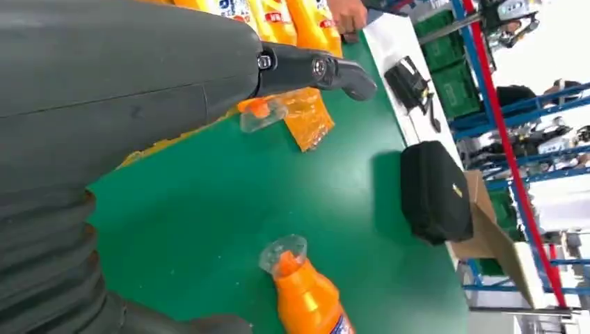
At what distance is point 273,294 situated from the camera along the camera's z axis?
0.376m

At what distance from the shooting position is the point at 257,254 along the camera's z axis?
37.5 cm

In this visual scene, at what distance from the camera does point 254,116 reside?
37.5cm

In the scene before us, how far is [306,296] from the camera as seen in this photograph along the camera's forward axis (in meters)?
0.344

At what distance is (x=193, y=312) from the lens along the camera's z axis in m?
0.293

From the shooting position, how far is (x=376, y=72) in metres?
0.822

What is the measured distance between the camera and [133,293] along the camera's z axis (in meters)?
0.259

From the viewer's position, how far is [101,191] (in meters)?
0.263
